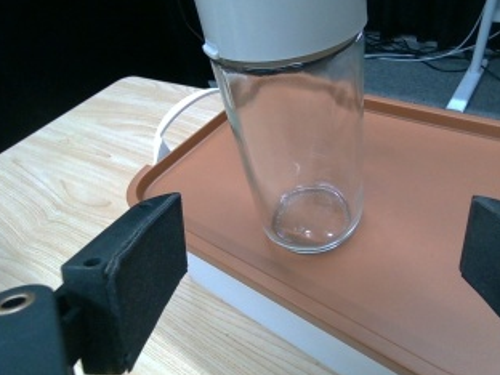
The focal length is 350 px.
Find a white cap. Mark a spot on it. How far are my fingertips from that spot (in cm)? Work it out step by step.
Where the fingertips would meet: at (320, 207), depth: about 11.2 cm
White cap: at (281, 23), depth: about 10.7 cm
Forward = object depth - fingertip depth = 10.7 - 11.2 = -0.5 cm
Right of the fingertips: about -1.2 cm
Down from the fingertips: about -5.7 cm
Total distance = sqrt(forward^2 + right^2 + down^2) = sqrt((-0.5)^2 + (-1.2)^2 + (-5.7)^2) = 5.8 cm
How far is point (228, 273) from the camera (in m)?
0.191
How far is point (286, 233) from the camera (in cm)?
18.3
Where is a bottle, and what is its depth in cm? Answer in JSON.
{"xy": [298, 156], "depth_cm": 14.5}
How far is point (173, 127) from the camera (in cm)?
48.3
